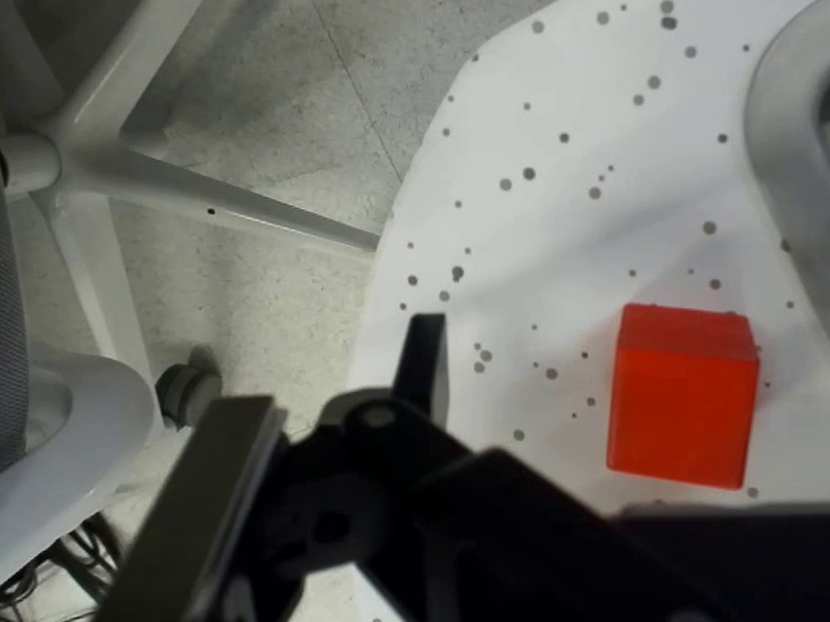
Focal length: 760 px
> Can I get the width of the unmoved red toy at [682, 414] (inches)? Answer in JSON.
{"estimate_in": 1}
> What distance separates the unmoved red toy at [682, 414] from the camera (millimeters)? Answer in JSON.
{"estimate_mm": 151}
